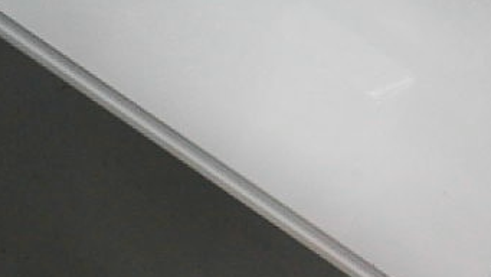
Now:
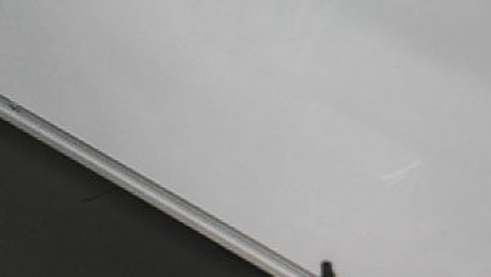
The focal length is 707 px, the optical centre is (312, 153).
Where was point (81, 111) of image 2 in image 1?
[64, 24]
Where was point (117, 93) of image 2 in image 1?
[106, 9]
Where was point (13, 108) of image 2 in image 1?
out of view
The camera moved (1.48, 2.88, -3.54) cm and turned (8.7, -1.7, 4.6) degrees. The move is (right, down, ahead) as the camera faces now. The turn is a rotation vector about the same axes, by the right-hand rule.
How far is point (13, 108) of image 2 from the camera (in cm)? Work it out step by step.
Match in image 1: out of view, so can't triangulate
Estimated depth ~ 50.6 cm
